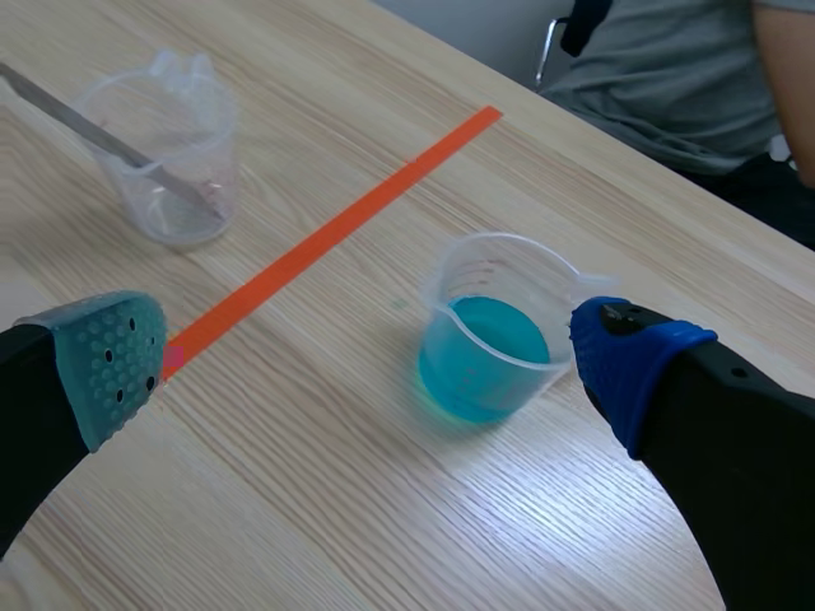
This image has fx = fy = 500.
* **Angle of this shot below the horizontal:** 55°
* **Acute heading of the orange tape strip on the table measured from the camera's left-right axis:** 52°
